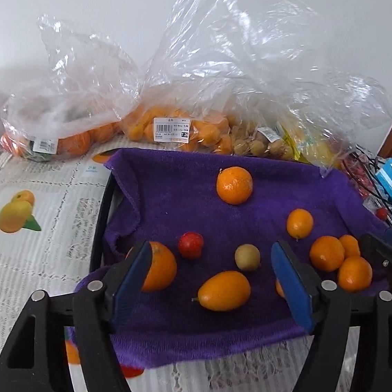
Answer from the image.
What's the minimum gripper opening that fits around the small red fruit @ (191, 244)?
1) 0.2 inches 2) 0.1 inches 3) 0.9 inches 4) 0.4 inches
3)

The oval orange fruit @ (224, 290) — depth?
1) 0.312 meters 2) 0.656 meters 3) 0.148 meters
3)

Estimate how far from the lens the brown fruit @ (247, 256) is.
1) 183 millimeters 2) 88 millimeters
1)

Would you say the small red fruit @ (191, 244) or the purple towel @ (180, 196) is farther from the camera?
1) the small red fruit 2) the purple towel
2)

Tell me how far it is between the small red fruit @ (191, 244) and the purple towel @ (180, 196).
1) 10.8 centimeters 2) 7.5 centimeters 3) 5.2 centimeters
2)

